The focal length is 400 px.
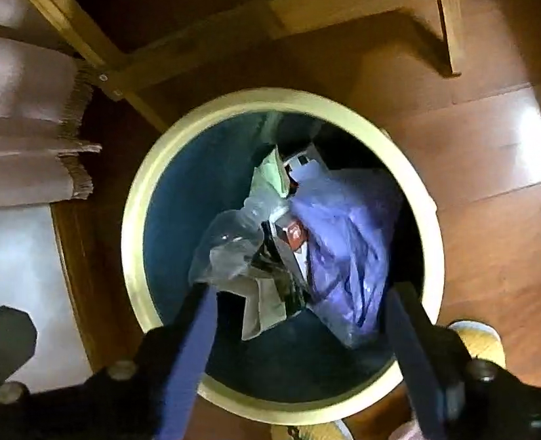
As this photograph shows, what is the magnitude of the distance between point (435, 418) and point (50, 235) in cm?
64.5

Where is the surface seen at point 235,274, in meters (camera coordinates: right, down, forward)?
(-0.035, 0.053, 0.391)

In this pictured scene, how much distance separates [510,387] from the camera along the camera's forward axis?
6.9 centimetres

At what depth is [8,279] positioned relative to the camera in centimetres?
48.9

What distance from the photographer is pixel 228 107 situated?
0.874 feet

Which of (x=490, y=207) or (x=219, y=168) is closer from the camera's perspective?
(x=219, y=168)

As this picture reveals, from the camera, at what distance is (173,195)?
1.090 feet

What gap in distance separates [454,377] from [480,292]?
429 mm

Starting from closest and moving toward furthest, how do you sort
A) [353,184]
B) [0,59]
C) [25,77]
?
[353,184] → [0,59] → [25,77]

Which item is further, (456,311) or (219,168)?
(456,311)

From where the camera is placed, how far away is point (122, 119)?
58.1 cm

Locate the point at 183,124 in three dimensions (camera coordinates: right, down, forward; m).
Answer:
(-0.063, -0.067, 0.279)

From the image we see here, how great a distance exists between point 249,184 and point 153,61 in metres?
0.17

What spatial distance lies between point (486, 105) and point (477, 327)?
0.878 ft

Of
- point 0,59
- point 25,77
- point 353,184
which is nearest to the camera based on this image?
point 353,184

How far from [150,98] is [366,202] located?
32.5cm

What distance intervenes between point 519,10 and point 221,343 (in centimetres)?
51.3

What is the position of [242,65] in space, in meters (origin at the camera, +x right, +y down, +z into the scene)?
(-0.039, -0.207, 0.515)

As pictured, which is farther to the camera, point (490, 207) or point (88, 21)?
point (490, 207)

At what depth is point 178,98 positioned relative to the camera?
55.1 cm

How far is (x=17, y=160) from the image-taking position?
460 millimetres

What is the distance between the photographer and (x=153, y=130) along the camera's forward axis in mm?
566

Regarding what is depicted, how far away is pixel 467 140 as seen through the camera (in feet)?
1.41
